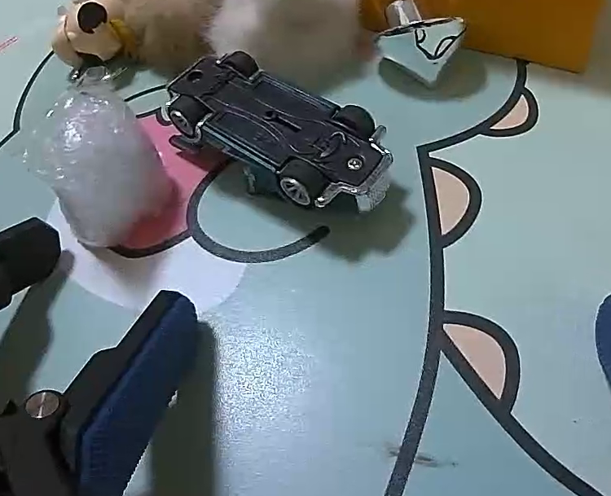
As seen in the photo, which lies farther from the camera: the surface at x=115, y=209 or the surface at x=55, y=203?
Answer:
the surface at x=55, y=203
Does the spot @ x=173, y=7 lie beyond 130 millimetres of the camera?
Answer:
yes
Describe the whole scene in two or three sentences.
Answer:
A gripper with dark fingers reaches in from the lower left over a pale green surface printed with a bold, black-outlined cartoon design. A toy car lies upside down on it, next to a bundle in clear, shiny plastic wrapping. Along the top edge are fluffy items, a small cartoon-like figure, a silvery pointed object and part of an orange object.
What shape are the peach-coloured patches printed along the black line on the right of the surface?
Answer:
They are roughly half-circles, like rounded bumps.
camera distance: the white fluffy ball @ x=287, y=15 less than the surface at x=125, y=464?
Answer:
no
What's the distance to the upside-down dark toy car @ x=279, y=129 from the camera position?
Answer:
128 millimetres
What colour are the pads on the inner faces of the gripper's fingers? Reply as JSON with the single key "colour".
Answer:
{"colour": "blue"}
